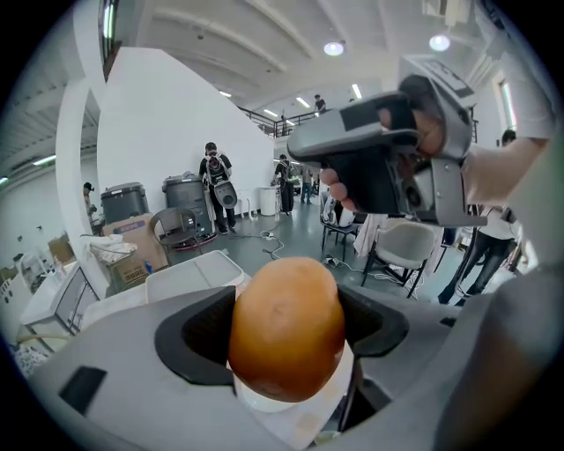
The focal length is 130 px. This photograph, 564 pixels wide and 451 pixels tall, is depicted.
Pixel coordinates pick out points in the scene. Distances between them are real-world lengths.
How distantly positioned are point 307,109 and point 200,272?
8.561 metres

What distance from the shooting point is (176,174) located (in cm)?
177.1

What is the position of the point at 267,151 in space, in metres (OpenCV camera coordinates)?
(-0.457, -1.995, 3.360)

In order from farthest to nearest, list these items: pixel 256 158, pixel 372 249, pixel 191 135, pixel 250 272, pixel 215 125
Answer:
pixel 256 158 → pixel 215 125 → pixel 191 135 → pixel 250 272 → pixel 372 249

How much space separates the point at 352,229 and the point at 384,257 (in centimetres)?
63.9

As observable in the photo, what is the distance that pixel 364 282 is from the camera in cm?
111.2

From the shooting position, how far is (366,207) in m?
0.110

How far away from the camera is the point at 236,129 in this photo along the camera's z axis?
8.002 ft

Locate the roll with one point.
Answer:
[287,324]

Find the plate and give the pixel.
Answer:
(265,404)

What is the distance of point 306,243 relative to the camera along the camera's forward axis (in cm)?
199.6

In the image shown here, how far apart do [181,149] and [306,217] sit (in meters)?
2.985

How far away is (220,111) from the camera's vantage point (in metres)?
2.018

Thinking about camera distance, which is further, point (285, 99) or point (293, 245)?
point (285, 99)

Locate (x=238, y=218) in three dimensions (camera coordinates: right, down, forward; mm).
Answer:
(-1074, -118, 3025)

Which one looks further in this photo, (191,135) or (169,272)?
(191,135)

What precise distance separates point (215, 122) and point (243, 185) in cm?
145.2

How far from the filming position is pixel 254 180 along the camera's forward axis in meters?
3.182

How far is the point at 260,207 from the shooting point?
342.9 centimetres
